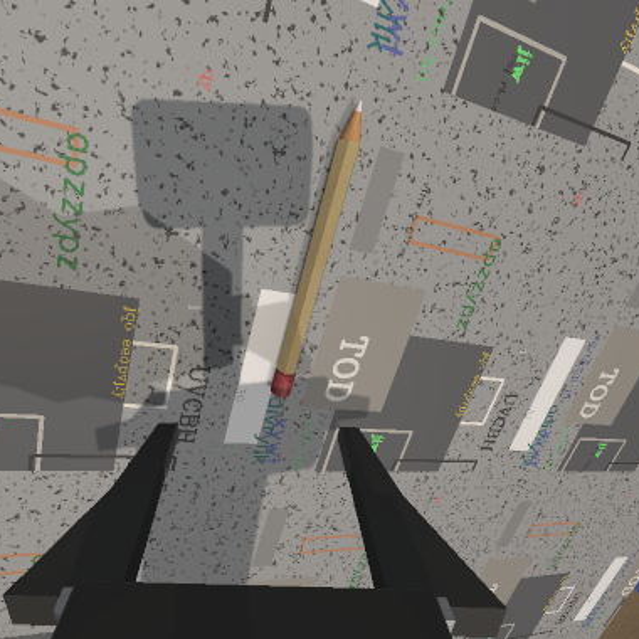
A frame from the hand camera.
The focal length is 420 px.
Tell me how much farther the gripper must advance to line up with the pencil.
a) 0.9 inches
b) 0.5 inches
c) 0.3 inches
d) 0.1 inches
a) 0.9 inches
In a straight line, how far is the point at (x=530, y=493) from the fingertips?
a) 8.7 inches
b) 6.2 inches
a) 8.7 inches
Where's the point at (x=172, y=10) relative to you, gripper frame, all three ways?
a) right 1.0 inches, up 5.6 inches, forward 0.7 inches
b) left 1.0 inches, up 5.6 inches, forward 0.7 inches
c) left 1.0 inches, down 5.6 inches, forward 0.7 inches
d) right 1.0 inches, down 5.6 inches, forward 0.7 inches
b) left 1.0 inches, up 5.6 inches, forward 0.7 inches
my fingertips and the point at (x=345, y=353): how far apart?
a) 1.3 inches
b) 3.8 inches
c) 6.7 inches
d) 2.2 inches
d) 2.2 inches
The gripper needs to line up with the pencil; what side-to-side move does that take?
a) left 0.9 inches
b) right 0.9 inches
b) right 0.9 inches
